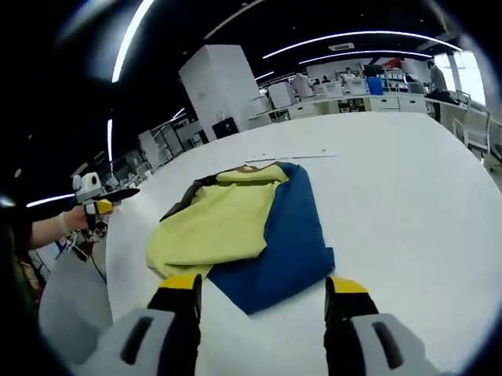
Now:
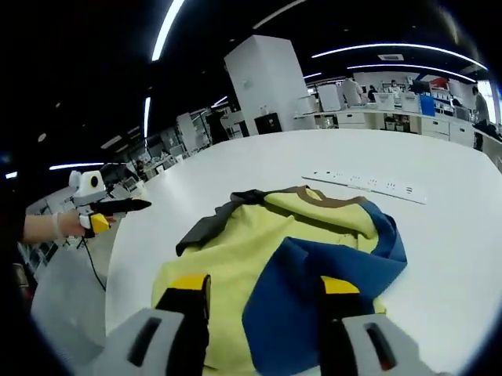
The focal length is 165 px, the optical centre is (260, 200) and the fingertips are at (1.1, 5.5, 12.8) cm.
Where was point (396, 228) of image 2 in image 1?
[301, 168]
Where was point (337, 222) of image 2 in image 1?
[261, 178]
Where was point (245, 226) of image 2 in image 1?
[205, 198]
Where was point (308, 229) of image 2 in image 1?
[245, 189]
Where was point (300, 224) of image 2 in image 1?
[240, 187]
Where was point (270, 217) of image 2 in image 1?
[220, 189]
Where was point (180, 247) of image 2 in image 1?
[161, 221]
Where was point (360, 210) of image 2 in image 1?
[275, 167]
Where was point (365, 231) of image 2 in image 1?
[279, 178]
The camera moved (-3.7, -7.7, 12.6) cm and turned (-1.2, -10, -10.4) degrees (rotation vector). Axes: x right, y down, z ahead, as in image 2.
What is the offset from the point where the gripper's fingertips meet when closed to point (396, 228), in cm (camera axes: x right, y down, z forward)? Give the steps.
Match in image 1: (301, 168)
Lens distortion: too large to triangulate
Depth by eye ~ 15.4 cm
Right of the camera ~ 17.1 cm
Down from the camera ~ 3.5 cm
Offset = (right, down, depth) - fingertips = (17.1, 3.5, 15.4) - (1.1, 5.5, 12.8) = (16.0, -2.0, 2.6) cm
Would the fingertips close on that exact spot? no
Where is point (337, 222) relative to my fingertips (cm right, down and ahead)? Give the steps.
Match in image 1: (261, 178)
Lens distortion: small
With the camera's turn undone = (261, 178) rotated by (1.2, 10, 10.4) degrees = (294, 177)
Shift in y = 177 - 222 = -45 px
Pixels from centre = 177 - 200 = -23 px
Depth = (focal length * move down - pixels from centre * move ahead) / shift = (165 * (-7.7) - (-23) * 12.6) / (-45) = (-1270.5 - (-289.8)) / (-45) = -980.7 / (-45) = 21.8 cm
Right of the camera ~ 11.0 cm
Down from the camera ~ 3.1 cm
Offset = (right, down, depth) - fingertips = (11.0, 3.1, 21.8) - (1.1, 5.5, 12.8) = (9.9, -2.4, 9.0) cm
Would the fingertips close on that exact spot? no
